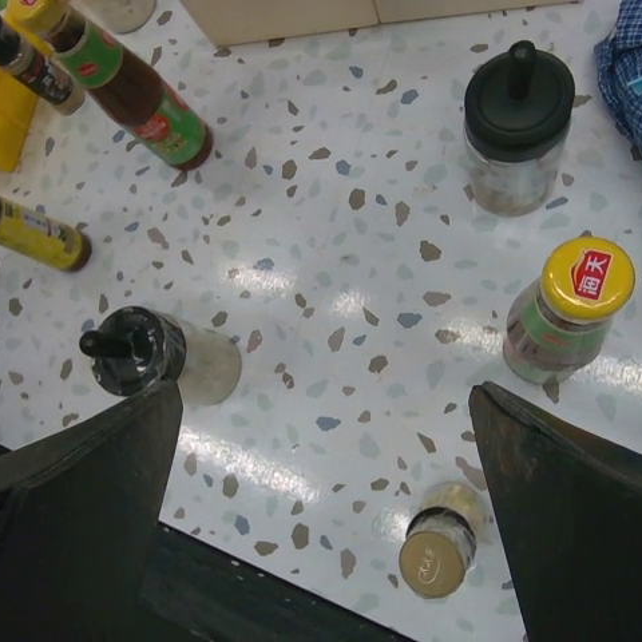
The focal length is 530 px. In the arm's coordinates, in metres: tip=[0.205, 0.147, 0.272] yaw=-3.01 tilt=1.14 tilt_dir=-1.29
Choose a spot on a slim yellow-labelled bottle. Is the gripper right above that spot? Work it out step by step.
Slim yellow-labelled bottle: at (51, 241)
Where the gripper would land: (433, 433)
Error right in the image ~ -0.323 m
Error up in the image ~ 0.170 m
Image right, in the arm's axes = (cos(yaw), sin(yaw)) = (cos(-3.01), sin(-3.01)) = (-0.991, -0.131)
Image up, in the arm's axes = (-sin(yaw), cos(yaw)) = (0.131, -0.991)
Move = error right * image right + error up * image up = -0.323 * (-0.991, -0.131) + 0.170 * (0.131, -0.991) = (0.342, -0.126) m
Goal = tip + move = (0.205, 0.147) + (0.342, -0.126) = (0.547, 0.021) m
Distance to move = sqrt(0.342**2 + (-0.126)**2) = 0.364 m
Lined up (within 0.02 m)? 0.364 >= 0.02, so no
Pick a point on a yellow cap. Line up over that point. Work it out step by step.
Yellow cap: at (589, 274)
Where the gripper would land: (433, 433)
Error right in the image ~ 0.084 m
Error up in the image ~ 0.049 m
Image right, in the arm's axes = (cos(yaw), sin(yaw)) = (cos(-3.01), sin(-3.01)) = (-0.991, -0.131)
Image up, in the arm's axes = (-sin(yaw), cos(yaw)) = (0.131, -0.991)
Move = error right * image right + error up * image up = 0.084 * (-0.991, -0.131) + 0.049 * (0.131, -0.991) = (-0.077, -0.060) m
Goal = tip + move = (0.205, 0.147) + (-0.077, -0.060) = (0.128, 0.087) m
Distance to move = sqrt((-0.077)**2 + (-0.060)**2) = 0.098 m
Lined up already (within 0.02 m)? 0.098 >= 0.02, so no
